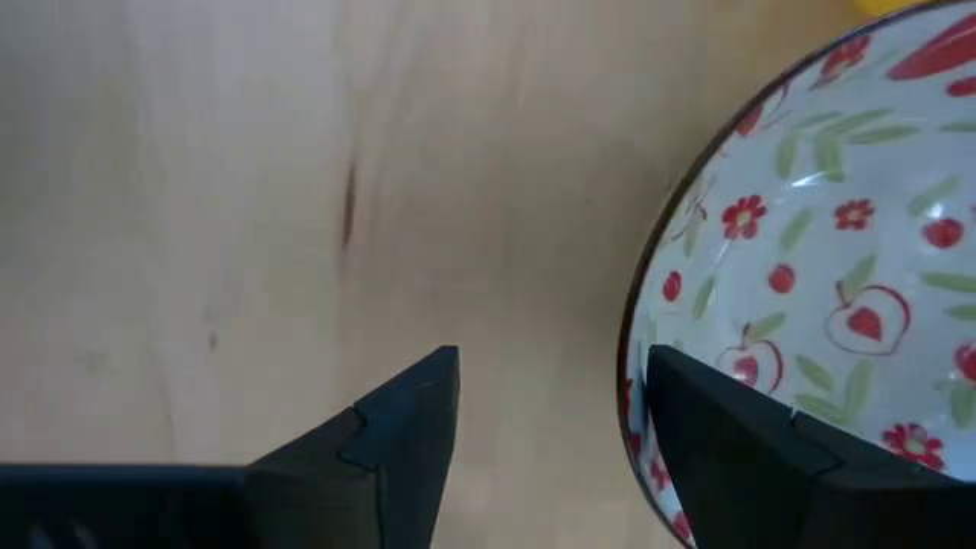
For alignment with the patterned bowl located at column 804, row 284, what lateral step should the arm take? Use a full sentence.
To be in line with the patterned bowl located at column 804, row 284, the fingertips should slide 71 mm right.
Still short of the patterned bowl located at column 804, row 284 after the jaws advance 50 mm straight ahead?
No
